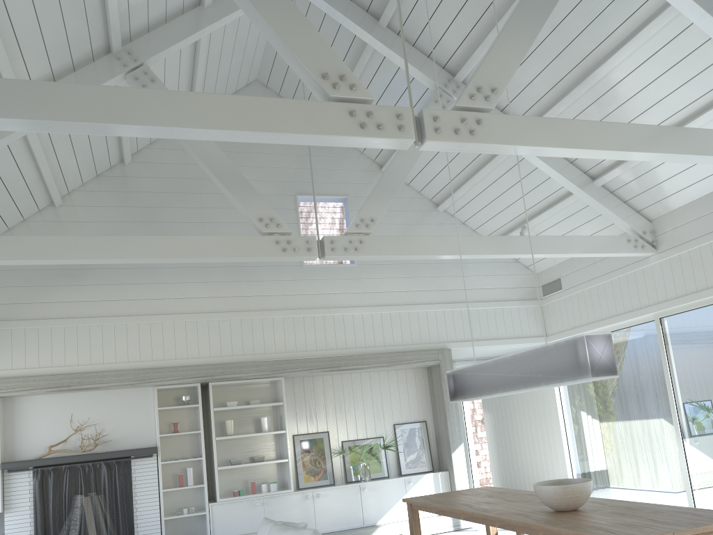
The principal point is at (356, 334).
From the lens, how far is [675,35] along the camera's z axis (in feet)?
16.8

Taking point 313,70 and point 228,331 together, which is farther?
point 228,331

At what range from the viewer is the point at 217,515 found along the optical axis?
7.34m

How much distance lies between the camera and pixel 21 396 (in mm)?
6963

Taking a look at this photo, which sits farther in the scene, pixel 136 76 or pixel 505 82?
pixel 136 76

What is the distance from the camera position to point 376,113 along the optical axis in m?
3.57

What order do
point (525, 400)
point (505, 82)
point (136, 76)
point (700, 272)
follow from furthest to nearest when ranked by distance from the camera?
point (525, 400) > point (700, 272) > point (136, 76) > point (505, 82)

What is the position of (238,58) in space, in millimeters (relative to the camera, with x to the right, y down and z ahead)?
(-1446, -3389, 7521)

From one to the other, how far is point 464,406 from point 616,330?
4516 mm

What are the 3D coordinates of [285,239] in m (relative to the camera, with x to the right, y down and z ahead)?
(-0.66, -0.88, 5.72)

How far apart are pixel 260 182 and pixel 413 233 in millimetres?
2259

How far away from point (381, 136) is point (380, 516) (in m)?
5.62

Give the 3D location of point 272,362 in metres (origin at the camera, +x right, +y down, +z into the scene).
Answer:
(-1.06, 0.35, 7.72)

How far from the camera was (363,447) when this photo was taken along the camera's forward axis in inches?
328

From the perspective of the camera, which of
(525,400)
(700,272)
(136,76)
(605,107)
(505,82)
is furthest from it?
(525,400)

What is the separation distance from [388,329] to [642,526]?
209 inches

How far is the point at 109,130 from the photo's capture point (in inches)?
124

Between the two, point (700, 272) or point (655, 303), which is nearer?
point (700, 272)

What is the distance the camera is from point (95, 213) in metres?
7.46

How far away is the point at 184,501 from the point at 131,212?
3638 mm

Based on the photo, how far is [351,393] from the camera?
8423 mm

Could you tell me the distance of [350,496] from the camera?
25.8 ft

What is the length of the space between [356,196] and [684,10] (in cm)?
467
